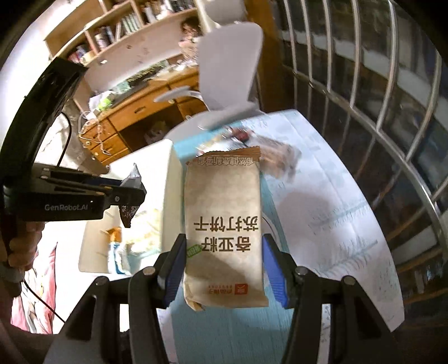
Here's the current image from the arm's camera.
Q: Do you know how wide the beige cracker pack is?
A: Approx. 53 mm
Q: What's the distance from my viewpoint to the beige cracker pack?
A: Approx. 123 mm
